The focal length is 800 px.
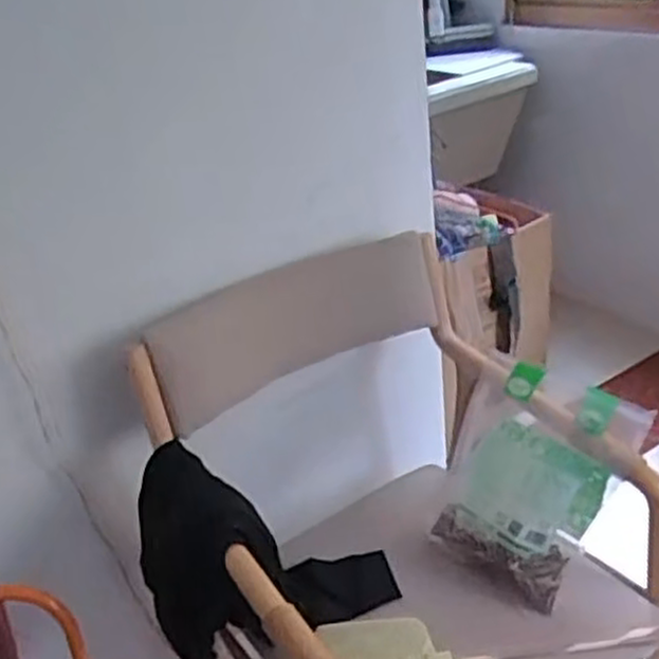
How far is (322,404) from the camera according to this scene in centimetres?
123.6

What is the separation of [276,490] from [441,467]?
293 mm

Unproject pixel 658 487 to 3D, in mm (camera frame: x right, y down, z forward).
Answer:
(412, 197, 1023)

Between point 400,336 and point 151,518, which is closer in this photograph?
point 151,518

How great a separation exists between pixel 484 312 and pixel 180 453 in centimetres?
81.5

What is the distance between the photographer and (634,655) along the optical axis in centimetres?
98.7

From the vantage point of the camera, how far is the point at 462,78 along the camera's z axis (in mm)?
2451

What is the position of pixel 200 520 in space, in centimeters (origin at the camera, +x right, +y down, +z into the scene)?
(-16.5, 24.4, 102.2)

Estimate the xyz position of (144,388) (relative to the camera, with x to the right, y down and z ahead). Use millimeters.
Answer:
(-233, 74, 1001)

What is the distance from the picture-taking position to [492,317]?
5.394ft

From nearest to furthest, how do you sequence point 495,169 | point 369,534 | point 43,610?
point 43,610
point 369,534
point 495,169

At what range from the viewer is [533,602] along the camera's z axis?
3.434 feet

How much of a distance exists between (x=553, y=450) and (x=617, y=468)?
0.080 m

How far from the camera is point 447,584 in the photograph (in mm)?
1110

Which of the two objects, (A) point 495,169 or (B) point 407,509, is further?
(A) point 495,169

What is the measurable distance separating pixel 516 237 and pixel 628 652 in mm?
842

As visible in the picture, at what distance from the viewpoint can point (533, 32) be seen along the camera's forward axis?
267.6cm

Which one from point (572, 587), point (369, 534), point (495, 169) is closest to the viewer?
point (572, 587)

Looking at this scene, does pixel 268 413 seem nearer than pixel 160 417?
No

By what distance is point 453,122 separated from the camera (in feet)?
7.794

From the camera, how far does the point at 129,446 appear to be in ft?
3.737

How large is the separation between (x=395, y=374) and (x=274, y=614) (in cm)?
51.1

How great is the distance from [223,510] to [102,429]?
22.8 centimetres
